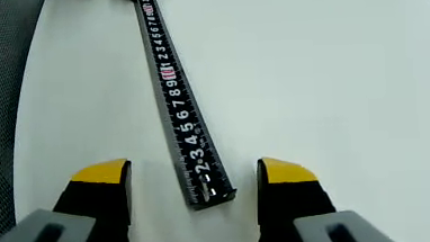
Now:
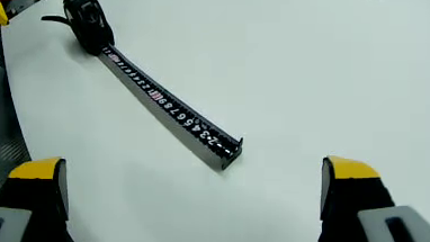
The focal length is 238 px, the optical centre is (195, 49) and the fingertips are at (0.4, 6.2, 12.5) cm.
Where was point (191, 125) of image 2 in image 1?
[188, 133]
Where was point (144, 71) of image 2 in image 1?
[171, 36]
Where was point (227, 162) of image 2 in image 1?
[204, 207]
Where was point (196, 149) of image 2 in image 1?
[180, 166]
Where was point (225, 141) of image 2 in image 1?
[217, 177]
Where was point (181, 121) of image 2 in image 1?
[179, 121]
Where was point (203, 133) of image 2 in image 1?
[196, 151]
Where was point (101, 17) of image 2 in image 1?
out of view
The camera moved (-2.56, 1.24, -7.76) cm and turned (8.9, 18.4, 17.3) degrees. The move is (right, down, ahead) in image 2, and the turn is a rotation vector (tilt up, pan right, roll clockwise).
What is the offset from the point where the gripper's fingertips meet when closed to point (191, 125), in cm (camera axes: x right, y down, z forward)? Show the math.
In image 1: (188, 133)
Lens distortion: small
With the camera's turn undone = (188, 133) rotated by (-8.9, -18.4, -17.3) degrees = (141, 193)
Shift in y = 193 − 125 = 68 px
Pixels from centre = 193 − 49 = 144 px
Depth = (focal length × move down − pixels from centre × move ahead) / shift = (238 × 1.24 − 144 × (-7.76)) / 68 = (295.12 − (-1117.44)) / 68 = 1412.56 / 68 = 20.8 cm
Right of the camera ≈ -0.4 cm
Down from the camera ≈ 6.9 cm
From the fingertips = (right, down, depth) − fingertips = (-0.4, 6.9, 20.8) − (0.4, 6.2, 12.5) = (-0.8, 0.7, 8.3) cm
Would closing now pinch that exact spot? no
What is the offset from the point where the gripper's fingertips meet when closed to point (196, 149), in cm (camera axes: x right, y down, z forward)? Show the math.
In image 1: (180, 166)
Lens distortion: large, but it has little effect on this depth
With the camera's turn undone = (180, 166) rotated by (-8.9, -18.4, -17.3) degrees = (143, 235)
Shift in y = 235 − 149 = 86 px
Pixels from centre = 235 − 49 = 186 px
Depth = (focal length × move down − pixels from centre × move ahead) / shift = (238 × 1.24 − 186 × (-7.76)) / 86 = (295.12 − (-1443.36)) / 86 = 1738.48 / 86 = 20.2 cm
Right of the camera ≈ 0.0 cm
Down from the camera ≈ 9.0 cm
From the fingertips = (right, down, depth) − fingertips = (0.0, 9.0, 20.2) − (0.4, 6.2, 12.5) = (-0.4, 2.8, 7.7) cm
Would closing now pinch that exact spot? no
